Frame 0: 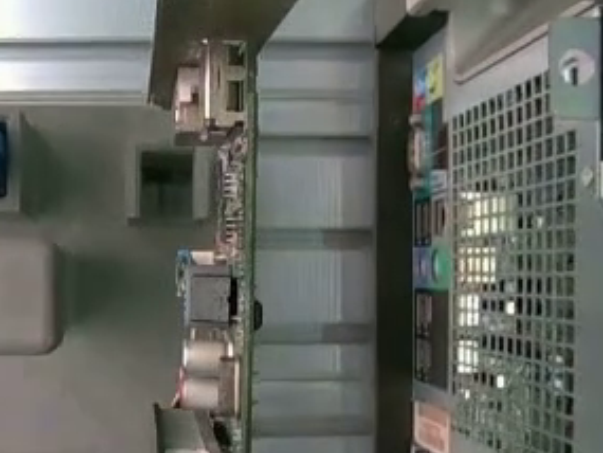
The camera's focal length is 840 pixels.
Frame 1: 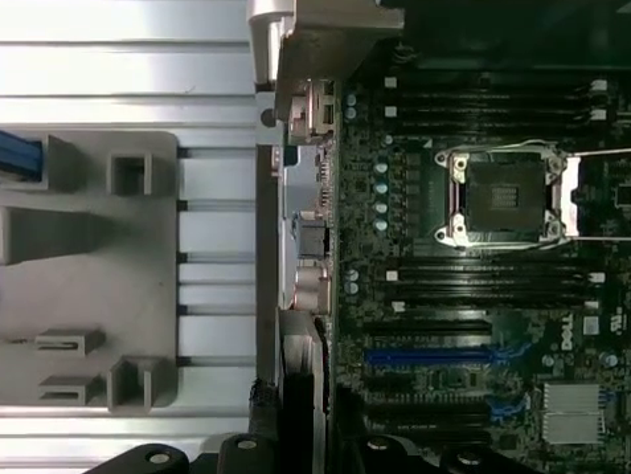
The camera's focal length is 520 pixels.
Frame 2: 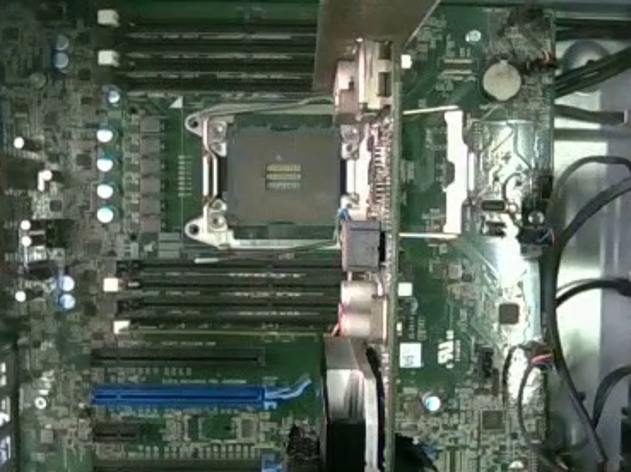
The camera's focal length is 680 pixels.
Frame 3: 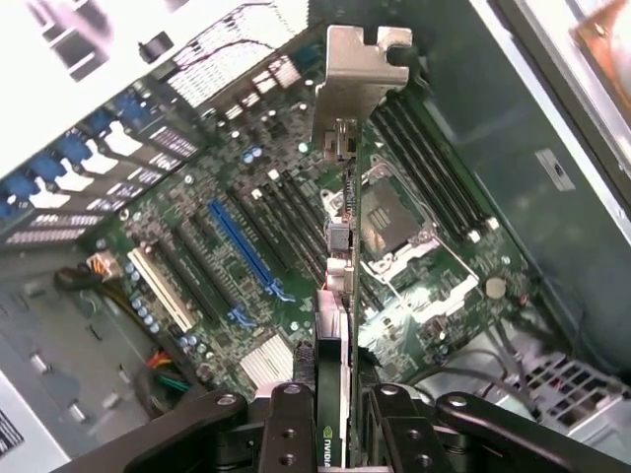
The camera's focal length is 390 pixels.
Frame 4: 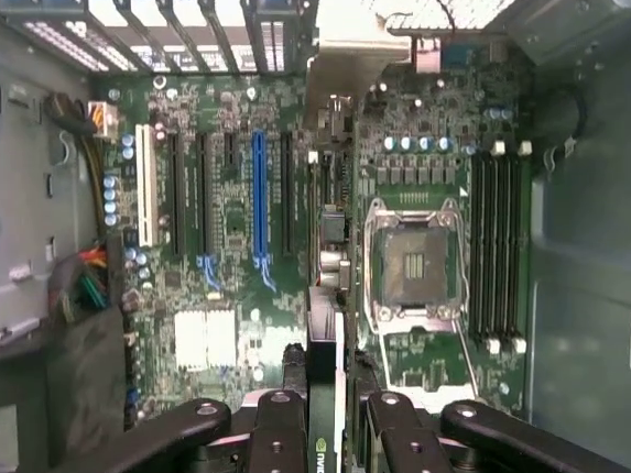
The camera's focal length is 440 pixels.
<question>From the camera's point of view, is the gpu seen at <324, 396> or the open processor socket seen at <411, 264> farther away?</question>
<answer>open processor socket</answer>
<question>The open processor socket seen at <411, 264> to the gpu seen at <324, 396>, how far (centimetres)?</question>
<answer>21.6</answer>
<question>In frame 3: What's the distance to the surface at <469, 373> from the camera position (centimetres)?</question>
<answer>32.3</answer>
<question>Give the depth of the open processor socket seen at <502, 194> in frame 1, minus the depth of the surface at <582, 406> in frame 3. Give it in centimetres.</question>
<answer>8.6</answer>
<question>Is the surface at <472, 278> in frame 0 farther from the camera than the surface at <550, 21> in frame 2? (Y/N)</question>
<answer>N</answer>
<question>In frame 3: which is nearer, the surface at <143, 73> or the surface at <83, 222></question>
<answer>surface at <143, 73></answer>
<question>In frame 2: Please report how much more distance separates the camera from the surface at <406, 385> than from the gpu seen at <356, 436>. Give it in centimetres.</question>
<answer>23.0</answer>
